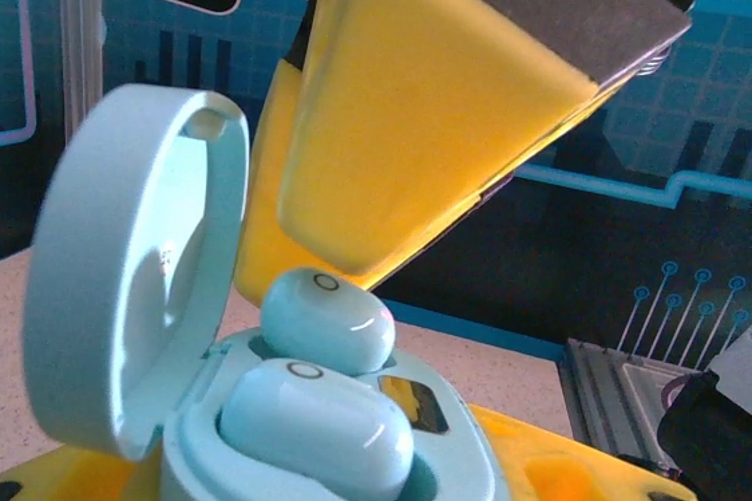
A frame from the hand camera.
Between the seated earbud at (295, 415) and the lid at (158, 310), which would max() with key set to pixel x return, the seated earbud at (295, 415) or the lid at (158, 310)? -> the seated earbud
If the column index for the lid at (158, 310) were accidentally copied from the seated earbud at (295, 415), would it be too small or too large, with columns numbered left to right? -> too large
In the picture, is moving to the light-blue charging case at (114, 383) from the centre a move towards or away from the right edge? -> away from
